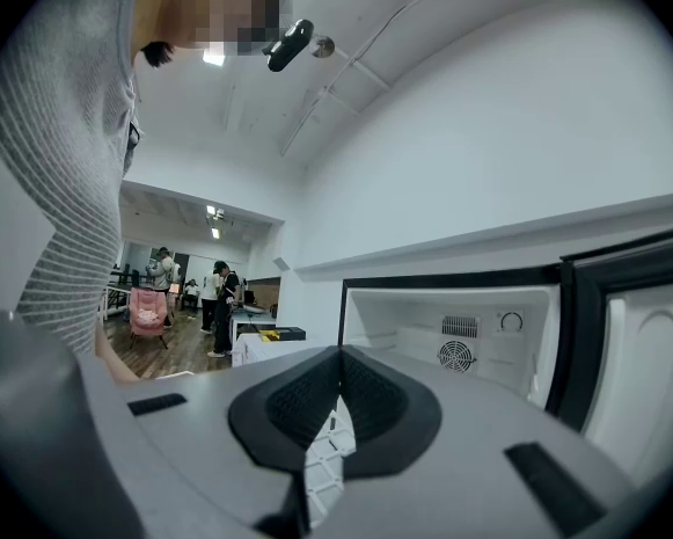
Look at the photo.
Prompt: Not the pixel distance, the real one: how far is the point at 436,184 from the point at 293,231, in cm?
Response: 197 cm.

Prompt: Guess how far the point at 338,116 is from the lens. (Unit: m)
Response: 1.65 m.

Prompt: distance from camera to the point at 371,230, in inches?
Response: 47 in.

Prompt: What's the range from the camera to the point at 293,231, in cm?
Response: 240 cm.

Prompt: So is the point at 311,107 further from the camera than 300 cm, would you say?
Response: Nope.

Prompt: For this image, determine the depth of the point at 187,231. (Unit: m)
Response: 4.21 m.

